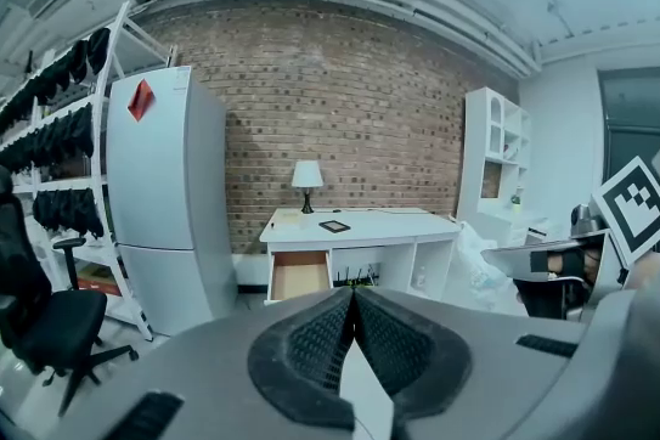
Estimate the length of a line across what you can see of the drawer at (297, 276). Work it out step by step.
Real size ≈ 32.6 cm
Edge pixels: (270, 277), (331, 276)
Size in pixels = sqrt((331 - 270)^2 + (277 - 276)^2) = 61 px
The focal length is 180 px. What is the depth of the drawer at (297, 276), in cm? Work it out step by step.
Depth = focal length * real size / size in pixels = 180 * 32.6 / 61 = 96.2 cm
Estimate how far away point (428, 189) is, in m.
1.690
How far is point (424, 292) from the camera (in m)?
1.334
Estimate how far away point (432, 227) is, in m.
1.098
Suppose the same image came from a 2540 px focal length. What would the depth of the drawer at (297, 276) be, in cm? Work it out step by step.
Depth = focal length * real size / size in pixels = 2540 * 32.6 / 61 = 1357.4 cm
